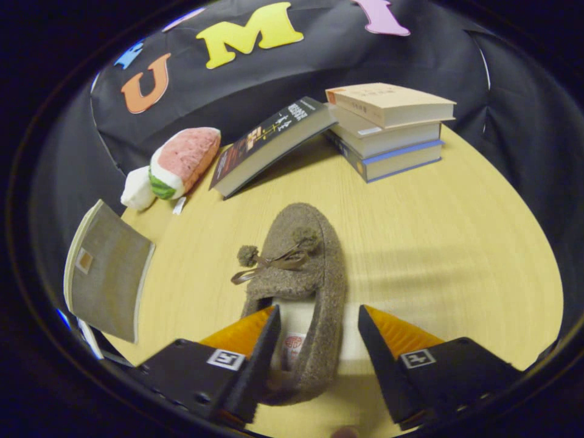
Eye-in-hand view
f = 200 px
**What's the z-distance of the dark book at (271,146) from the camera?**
12.3 inches

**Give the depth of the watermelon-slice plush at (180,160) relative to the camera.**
16.0 inches

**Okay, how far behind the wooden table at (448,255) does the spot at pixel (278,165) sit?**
10.4 inches

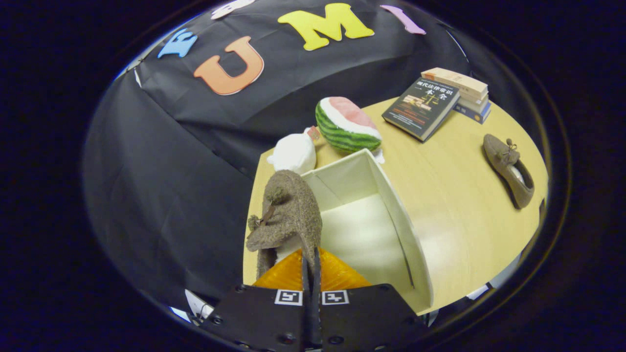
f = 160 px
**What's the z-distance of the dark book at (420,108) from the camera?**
14.0 inches

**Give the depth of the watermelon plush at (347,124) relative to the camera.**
14.4 inches

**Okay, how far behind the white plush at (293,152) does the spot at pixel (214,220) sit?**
10.4 inches

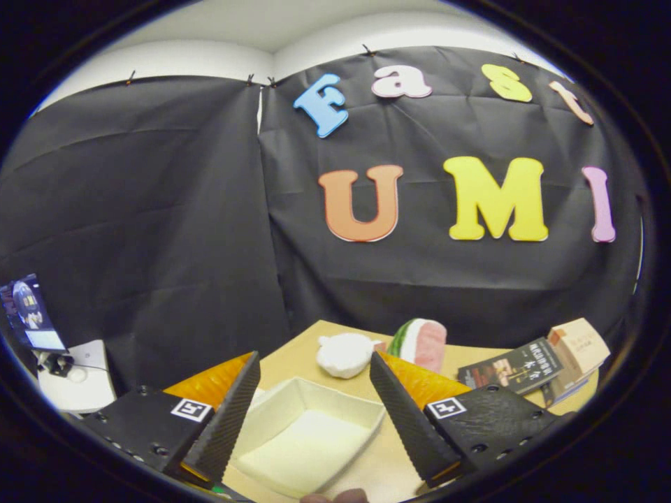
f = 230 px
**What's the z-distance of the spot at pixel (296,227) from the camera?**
37.2 inches

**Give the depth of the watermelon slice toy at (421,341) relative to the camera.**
18.3 inches

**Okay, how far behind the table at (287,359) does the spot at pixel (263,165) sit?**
12.6 inches

